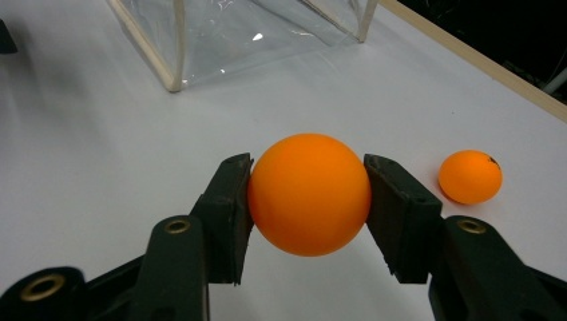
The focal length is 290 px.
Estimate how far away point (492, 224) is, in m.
0.213
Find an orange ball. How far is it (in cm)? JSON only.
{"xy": [309, 183], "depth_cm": 7.6}
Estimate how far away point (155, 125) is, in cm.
22.1
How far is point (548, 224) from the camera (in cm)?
22.1
